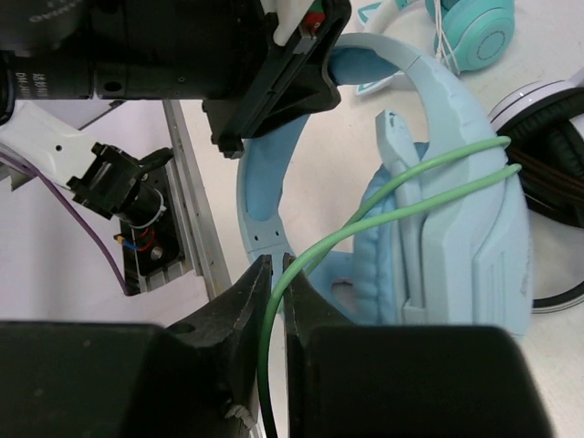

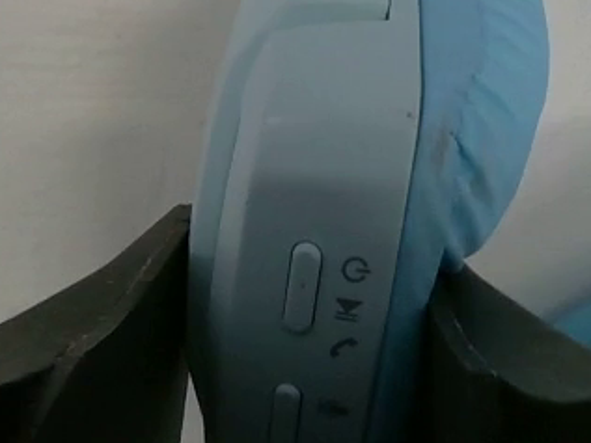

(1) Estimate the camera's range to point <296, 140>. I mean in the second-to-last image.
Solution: Around 0.252 meters.
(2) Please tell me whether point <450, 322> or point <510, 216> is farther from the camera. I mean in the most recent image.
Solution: I'd go with point <510, 216>.
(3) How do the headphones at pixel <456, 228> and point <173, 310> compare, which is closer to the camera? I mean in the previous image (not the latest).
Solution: That's the headphones at pixel <456, 228>.
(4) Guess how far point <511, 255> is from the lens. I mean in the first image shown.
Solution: 0.137 meters from the camera.
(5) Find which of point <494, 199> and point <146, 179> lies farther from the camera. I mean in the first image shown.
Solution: That's point <146, 179>.
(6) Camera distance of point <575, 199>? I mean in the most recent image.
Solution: Estimated at 0.193 meters.
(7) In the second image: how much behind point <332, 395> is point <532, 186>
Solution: Depth difference is 0.083 meters.
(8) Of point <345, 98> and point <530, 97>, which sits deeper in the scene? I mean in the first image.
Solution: The more distant is point <345, 98>.
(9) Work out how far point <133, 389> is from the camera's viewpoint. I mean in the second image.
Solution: 0.101 meters, roughly.
